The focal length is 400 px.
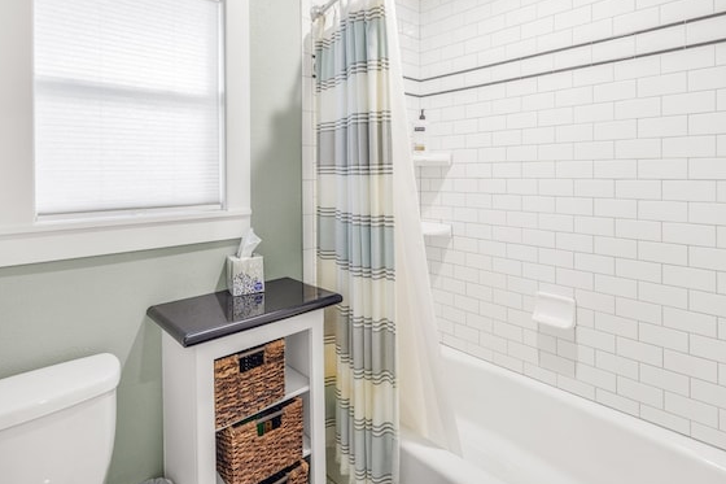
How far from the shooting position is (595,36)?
66.6 inches

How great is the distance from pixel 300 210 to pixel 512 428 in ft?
5.08

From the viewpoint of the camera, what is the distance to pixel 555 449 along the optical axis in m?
1.90

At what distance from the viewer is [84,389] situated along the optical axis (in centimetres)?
115

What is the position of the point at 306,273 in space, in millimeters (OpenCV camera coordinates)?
(-269, 147, 1912)

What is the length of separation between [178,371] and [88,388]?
27 cm

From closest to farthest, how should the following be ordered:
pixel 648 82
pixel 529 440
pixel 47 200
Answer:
pixel 47 200 < pixel 648 82 < pixel 529 440

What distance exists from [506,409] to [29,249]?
2148 millimetres

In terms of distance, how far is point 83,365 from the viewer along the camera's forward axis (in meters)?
1.26

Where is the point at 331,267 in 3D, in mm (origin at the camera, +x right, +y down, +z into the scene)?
(-140, 113, 1769)

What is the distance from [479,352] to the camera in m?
2.30

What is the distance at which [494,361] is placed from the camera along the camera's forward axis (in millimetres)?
2223

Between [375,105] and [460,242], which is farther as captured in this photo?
[460,242]

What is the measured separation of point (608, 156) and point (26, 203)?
2.13 m

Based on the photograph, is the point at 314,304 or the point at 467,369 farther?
the point at 467,369

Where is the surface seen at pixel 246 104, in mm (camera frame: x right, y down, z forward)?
(-475, -564, 1613)

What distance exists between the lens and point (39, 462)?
3.53 ft

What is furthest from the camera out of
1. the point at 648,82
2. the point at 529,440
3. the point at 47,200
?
the point at 529,440

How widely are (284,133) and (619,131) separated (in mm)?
1435

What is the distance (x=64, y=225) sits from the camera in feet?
4.09

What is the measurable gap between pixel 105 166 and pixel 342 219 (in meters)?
0.86

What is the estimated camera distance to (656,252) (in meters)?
1.61

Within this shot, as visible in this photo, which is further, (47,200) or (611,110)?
(611,110)
